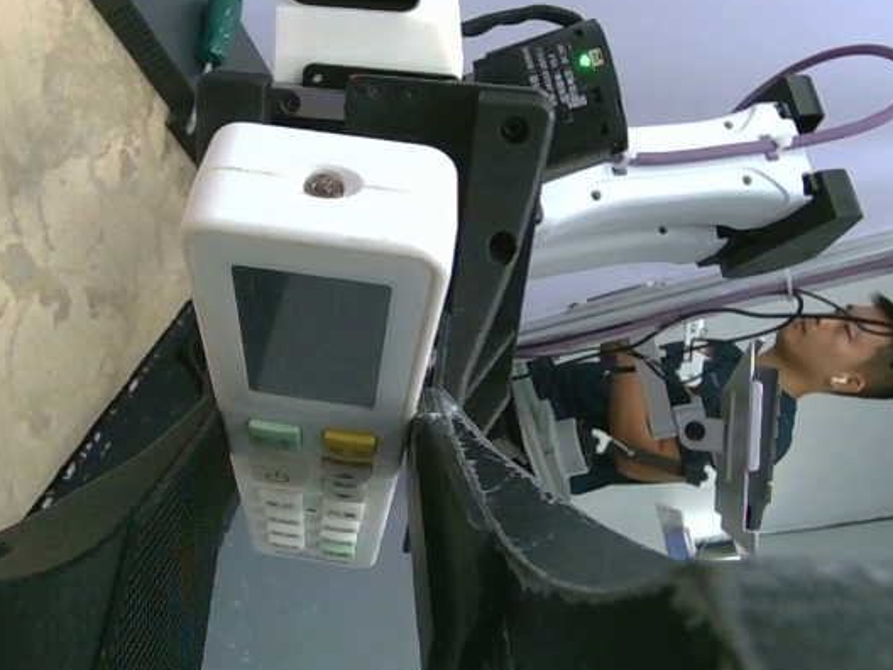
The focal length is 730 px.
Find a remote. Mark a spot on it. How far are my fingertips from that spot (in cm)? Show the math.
Where the fingertips would meet: pixel (328, 401), depth ≈ 14.8 cm
Remote: pixel (318, 217), depth ≈ 8.9 cm
Ahead = object depth - fingertip depth = 8.9 - 14.8 = -5.9 cm
Right of the fingertips ≈ 0.2 cm
Down from the fingertips ≈ -3.2 cm
Distance = √(ahead² + right² + down²) = √((-5.9)² + 0.2² + (-3.2)²) = 6.7 cm
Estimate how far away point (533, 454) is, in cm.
143.3
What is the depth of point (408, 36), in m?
0.220
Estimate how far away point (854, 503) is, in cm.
285.2
